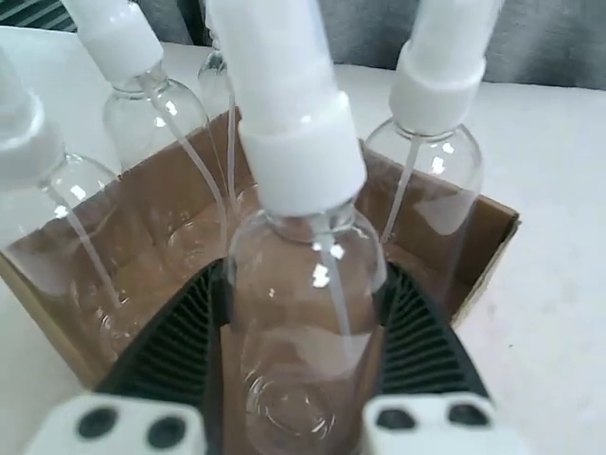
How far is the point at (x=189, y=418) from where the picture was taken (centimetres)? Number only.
7.4
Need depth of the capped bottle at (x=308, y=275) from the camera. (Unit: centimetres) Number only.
10.9
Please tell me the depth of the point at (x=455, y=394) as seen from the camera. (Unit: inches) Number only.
3.2
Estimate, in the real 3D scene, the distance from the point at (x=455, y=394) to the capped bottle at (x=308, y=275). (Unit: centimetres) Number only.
4.4
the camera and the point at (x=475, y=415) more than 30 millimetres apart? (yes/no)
yes
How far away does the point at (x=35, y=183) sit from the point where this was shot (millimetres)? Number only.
118
